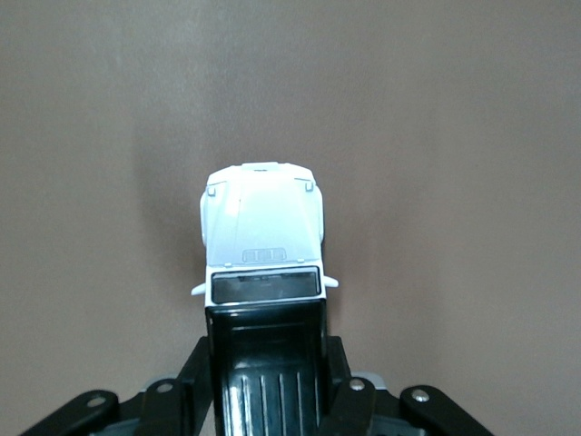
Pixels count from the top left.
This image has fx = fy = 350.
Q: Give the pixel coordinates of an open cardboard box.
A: not found
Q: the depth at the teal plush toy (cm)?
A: teal plush toy not found
